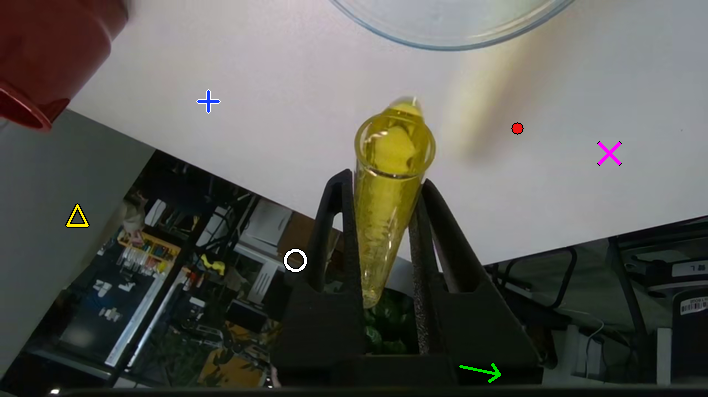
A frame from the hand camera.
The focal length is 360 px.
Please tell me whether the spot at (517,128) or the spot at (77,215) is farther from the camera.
the spot at (77,215)
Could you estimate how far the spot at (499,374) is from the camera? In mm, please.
approximately 66 mm
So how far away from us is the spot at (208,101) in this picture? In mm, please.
approximately 304 mm
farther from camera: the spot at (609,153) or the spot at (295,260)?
the spot at (295,260)
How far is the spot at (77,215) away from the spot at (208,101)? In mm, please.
approximately 582 mm
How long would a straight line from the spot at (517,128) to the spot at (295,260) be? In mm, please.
approximately 2372 mm
